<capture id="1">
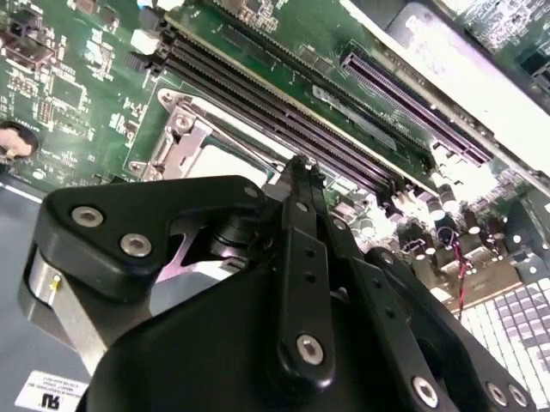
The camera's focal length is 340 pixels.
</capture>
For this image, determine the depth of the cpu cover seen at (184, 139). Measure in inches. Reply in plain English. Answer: From the look of it, the cpu cover seen at (184, 139) is 7 inches from the camera.
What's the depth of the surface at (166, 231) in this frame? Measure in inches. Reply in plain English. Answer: The depth of the surface at (166, 231) is 3 inches.
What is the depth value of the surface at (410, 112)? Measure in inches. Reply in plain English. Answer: In this image, the depth of the surface at (410, 112) is roughly 6 inches.
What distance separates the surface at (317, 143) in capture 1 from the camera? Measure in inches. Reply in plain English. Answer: Seen from the camera, the surface at (317, 143) in capture 1 lies at a depth of 7 inches.
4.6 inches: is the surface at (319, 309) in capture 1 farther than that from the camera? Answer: no
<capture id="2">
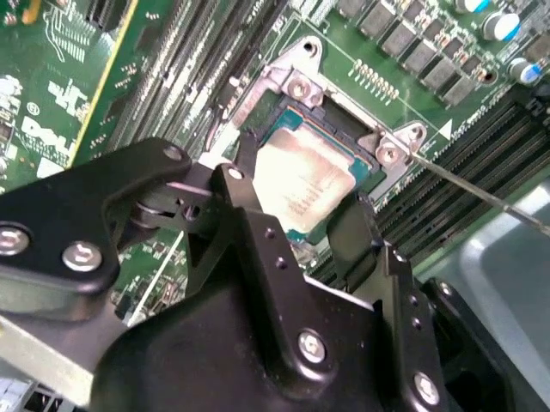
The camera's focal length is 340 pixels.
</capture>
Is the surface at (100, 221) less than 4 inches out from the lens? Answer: yes
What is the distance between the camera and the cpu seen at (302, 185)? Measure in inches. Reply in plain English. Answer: The cpu seen at (302, 185) has a depth from the camera of 6 inches.
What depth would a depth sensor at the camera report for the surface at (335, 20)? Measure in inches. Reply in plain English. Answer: The range from the camera to the surface at (335, 20) is 5 inches.
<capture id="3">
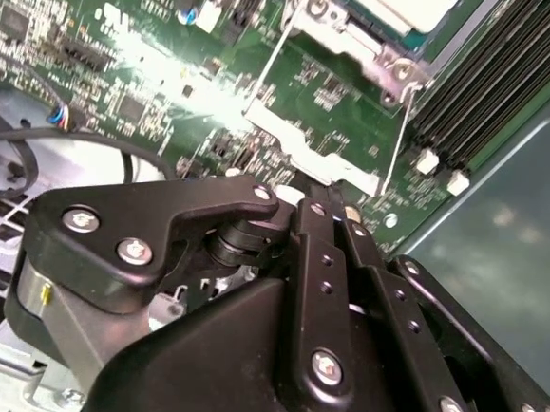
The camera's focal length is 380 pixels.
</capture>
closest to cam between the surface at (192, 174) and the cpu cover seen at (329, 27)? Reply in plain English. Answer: When the surface at (192, 174) and the cpu cover seen at (329, 27) are compared by distance to the camera, the closer is the cpu cover seen at (329, 27).
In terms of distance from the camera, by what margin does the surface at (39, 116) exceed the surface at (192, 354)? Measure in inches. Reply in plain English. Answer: Subtracting the depth of the surface at (192, 354) from that of the surface at (39, 116) gives 6 inches.
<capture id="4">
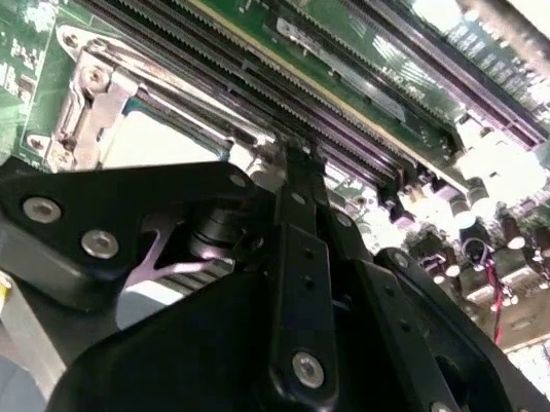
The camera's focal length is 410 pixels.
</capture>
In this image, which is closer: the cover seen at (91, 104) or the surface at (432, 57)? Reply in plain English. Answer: In this photo, of the cover seen at (91, 104) and the surface at (432, 57), the one closer to the camera is the surface at (432, 57).
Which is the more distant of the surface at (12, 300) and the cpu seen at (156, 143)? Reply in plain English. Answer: Of the two, the surface at (12, 300) and the cpu seen at (156, 143), the farther is the cpu seen at (156, 143).
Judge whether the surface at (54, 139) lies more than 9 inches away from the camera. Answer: no
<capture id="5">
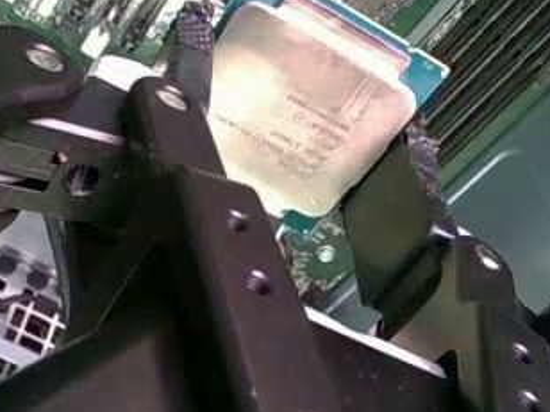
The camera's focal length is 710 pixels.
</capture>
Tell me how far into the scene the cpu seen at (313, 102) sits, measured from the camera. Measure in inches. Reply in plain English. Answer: From where the picture was taken, the cpu seen at (313, 102) is about 6 inches away.
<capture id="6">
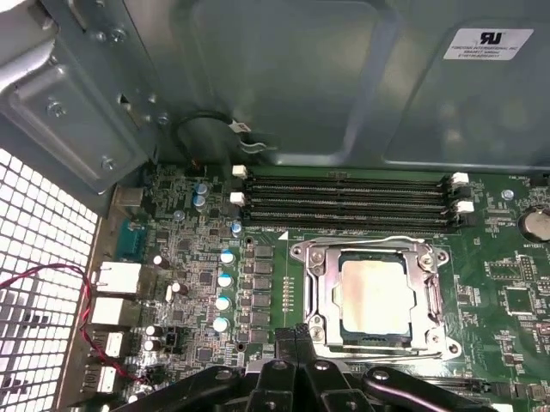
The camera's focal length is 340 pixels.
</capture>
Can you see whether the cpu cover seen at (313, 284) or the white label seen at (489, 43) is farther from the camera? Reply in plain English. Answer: Comparing the white label seen at (489, 43) and the cpu cover seen at (313, 284), the more distant object is the cpu cover.
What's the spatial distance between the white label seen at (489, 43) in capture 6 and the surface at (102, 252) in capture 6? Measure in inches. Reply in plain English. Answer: The segment joining the white label seen at (489, 43) in capture 6 and the surface at (102, 252) in capture 6 has a length of 9 inches.
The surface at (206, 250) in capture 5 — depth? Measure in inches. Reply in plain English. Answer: Measured from the camera, the surface at (206, 250) in capture 5 is 3 inches away.
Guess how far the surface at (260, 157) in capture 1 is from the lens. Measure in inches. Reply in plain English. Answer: Measured from the camera, the surface at (260, 157) in capture 1 is 7 inches away.
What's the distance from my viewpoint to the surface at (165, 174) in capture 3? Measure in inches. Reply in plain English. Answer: From where the picture was taken, the surface at (165, 174) in capture 3 is about 7 inches away.
